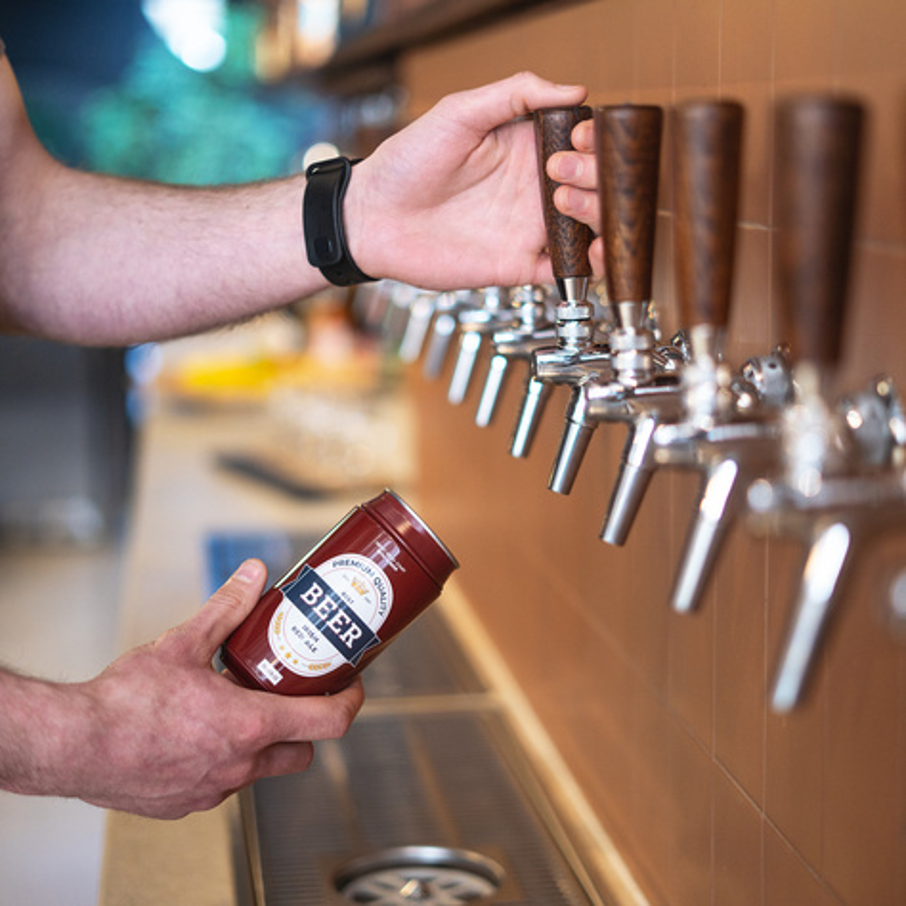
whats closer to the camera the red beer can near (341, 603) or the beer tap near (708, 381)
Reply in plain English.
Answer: Depth-wise, of the red beer can near (341, 603) and the beer tap near (708, 381), the nearer is the beer tap.
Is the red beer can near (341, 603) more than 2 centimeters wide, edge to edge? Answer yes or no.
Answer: yes
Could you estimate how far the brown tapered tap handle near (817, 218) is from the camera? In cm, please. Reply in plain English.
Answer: Along the camera's viewing axis, the brown tapered tap handle near (817, 218) is 69.3 centimeters out.
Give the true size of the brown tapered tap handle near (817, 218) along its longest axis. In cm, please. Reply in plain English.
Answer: The real-world length of the brown tapered tap handle near (817, 218) comes to approximately 8.9 centimeters.
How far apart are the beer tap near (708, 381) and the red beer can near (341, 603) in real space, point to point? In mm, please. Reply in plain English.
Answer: The distance of the beer tap near (708, 381) from the red beer can near (341, 603) is about 284 millimeters.
